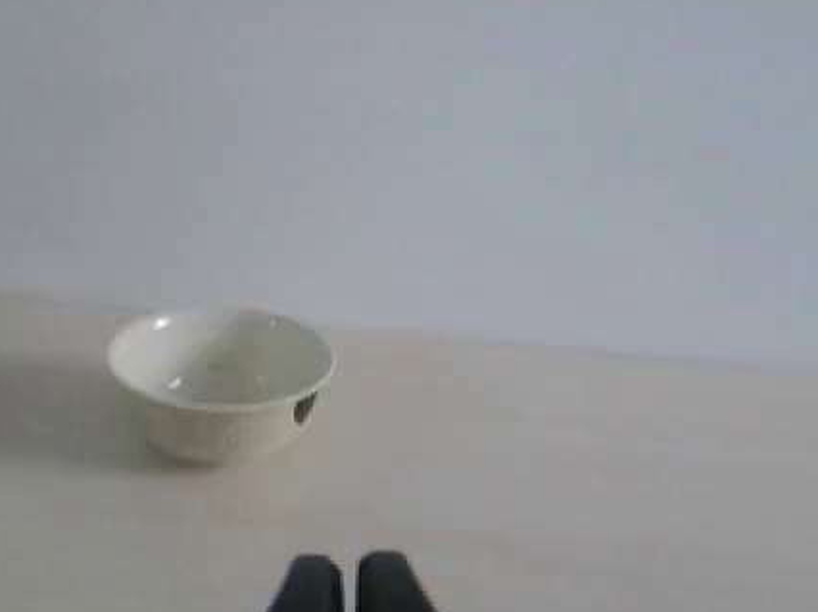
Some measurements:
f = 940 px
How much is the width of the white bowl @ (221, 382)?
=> roughly 4.2 inches
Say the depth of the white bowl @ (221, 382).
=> roughly 23.0 inches
